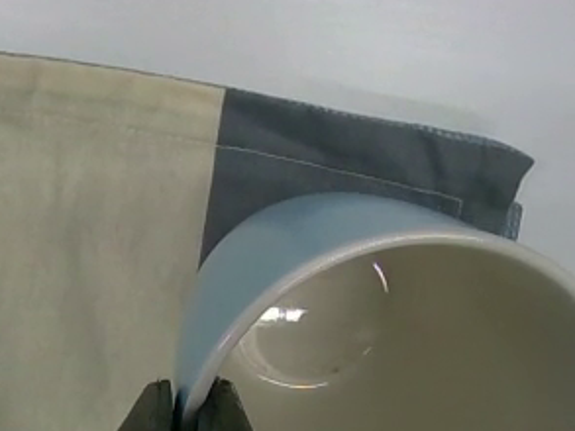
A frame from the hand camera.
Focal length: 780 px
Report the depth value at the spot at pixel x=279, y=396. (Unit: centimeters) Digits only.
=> 21.4
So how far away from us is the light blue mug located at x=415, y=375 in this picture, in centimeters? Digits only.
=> 19.9
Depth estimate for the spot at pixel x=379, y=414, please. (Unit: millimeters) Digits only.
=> 200
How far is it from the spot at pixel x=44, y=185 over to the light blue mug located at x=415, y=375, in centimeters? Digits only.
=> 12.6
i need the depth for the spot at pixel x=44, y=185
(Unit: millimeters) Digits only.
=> 239
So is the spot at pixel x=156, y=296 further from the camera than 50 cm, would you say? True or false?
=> False
